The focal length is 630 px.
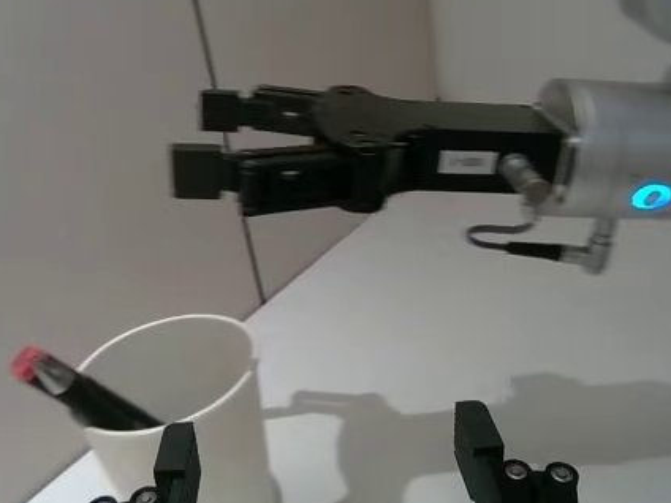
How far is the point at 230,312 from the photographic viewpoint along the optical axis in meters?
0.518

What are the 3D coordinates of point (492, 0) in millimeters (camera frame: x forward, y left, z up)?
(684, -173, 277)

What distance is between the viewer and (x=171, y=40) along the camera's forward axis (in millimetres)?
430

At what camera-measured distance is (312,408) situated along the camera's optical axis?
428 millimetres

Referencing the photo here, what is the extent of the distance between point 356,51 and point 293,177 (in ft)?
1.440

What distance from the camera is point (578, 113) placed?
24.9 cm

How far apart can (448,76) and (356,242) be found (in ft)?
0.850

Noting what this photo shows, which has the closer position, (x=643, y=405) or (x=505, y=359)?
(x=643, y=405)

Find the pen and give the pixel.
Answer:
[89, 393]

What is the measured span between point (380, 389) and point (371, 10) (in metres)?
0.396

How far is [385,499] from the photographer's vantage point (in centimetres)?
35.4

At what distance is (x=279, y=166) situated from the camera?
0.713 feet

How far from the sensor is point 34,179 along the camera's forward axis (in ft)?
1.169

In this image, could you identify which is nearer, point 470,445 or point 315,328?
point 470,445

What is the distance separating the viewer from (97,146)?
1.280ft

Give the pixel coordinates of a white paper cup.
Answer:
(209,443)

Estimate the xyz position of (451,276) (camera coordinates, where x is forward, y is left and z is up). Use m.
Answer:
(0.558, -0.102, -0.021)

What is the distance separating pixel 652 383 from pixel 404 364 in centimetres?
15.9
